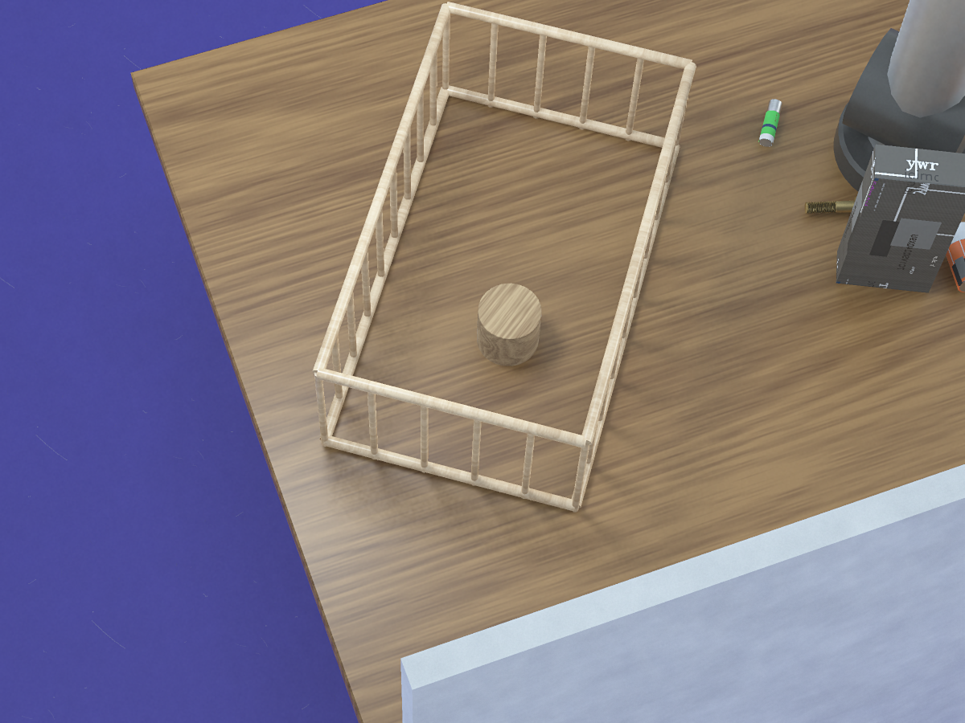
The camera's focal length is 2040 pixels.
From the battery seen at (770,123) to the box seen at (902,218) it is 23 centimetres.
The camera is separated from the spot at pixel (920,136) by 194 centimetres.
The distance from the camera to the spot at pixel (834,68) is 210 centimetres.
